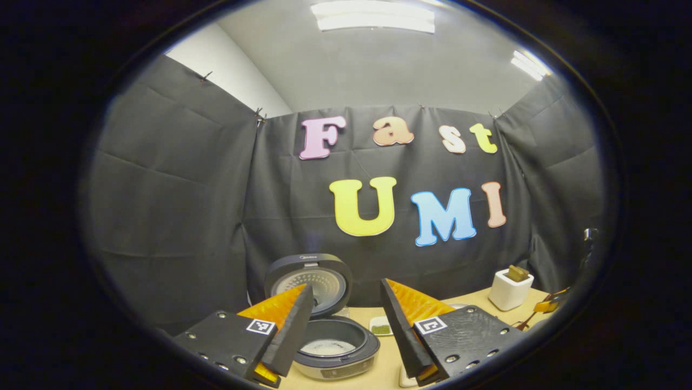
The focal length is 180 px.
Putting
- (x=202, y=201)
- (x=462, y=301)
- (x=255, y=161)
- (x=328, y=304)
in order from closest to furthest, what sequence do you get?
1. (x=328, y=304)
2. (x=462, y=301)
3. (x=202, y=201)
4. (x=255, y=161)

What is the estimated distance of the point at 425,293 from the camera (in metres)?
0.717

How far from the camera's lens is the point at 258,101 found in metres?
1.748

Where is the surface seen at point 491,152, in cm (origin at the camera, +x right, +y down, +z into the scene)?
(102.3, -35.3, 86.4)

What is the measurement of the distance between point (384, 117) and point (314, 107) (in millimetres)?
2314

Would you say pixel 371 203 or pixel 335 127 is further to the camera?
pixel 335 127

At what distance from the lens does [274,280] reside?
0.330 meters

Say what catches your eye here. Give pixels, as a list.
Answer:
- open cooker (332, 346)

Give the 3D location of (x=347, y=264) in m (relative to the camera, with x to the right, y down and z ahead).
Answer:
(0.001, 0.387, 0.812)

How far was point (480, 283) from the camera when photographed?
0.662 metres

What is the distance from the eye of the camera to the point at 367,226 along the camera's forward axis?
83.7 cm

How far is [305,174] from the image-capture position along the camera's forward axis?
970 millimetres

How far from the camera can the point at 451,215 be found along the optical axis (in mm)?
801

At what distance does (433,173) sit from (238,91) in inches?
83.85

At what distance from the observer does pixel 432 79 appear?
1748mm

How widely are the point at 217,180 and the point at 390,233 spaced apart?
98.8 centimetres

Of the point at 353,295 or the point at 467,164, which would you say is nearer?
the point at 353,295

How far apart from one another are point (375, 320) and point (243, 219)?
95.4cm
